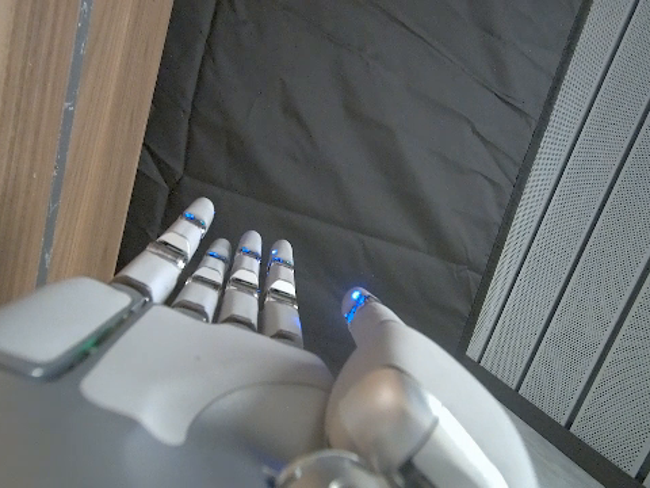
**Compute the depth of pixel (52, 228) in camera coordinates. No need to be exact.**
22 cm

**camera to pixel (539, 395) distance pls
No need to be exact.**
128 cm

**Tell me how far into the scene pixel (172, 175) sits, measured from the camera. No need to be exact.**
47 cm

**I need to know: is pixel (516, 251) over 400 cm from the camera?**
no

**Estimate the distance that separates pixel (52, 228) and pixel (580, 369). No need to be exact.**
156 cm

